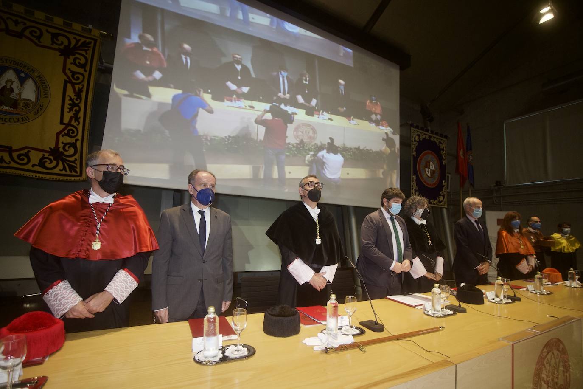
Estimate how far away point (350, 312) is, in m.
1.557
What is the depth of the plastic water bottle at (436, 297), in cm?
190.6
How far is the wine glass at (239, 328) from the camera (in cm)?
127.3
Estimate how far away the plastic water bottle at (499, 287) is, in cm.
231.2
